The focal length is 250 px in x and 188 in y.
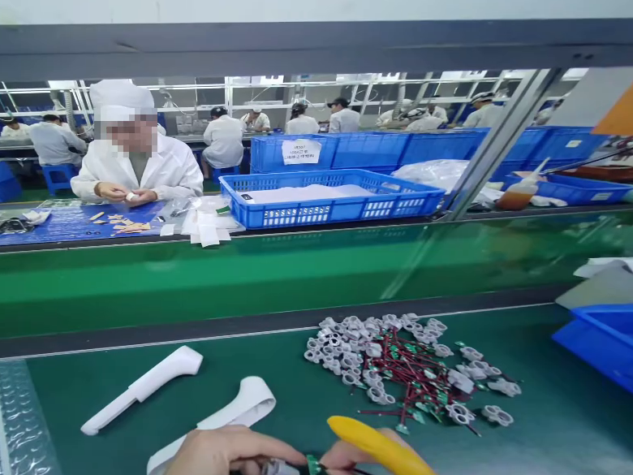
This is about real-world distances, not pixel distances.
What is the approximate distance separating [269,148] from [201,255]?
1.410 metres

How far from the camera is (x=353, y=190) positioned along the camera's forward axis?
1096 mm

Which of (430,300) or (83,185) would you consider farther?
(83,185)

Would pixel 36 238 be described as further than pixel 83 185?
No

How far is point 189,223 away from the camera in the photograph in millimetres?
637

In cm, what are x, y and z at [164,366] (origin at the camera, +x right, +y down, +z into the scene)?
(-16.8, 20.2, 25.4)

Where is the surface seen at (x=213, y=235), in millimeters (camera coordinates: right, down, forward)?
(-249, -7, 594)

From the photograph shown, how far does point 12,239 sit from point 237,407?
750 mm

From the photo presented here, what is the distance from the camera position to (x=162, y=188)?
2.575 feet

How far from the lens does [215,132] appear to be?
262.2 cm

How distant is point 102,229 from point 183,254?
275mm

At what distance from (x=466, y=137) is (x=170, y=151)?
6.980 feet

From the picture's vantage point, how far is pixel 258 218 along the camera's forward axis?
2.154 feet

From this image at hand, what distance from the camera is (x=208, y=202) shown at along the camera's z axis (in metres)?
0.767

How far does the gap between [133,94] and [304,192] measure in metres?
0.690

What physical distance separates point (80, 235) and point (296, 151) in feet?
4.969

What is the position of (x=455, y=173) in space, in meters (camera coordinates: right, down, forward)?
(0.415, -0.281, 1.055)

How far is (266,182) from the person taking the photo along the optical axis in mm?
979

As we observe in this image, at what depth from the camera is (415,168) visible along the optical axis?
102.7cm

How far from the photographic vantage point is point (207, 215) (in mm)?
704
